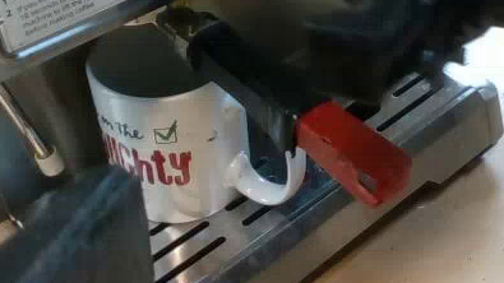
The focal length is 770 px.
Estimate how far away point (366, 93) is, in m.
0.223
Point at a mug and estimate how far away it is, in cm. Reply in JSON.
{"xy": [172, 128], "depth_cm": 39.7}
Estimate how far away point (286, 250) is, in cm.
43.2
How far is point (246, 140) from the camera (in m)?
0.446
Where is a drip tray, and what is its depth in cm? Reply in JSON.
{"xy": [226, 267], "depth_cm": 41.8}
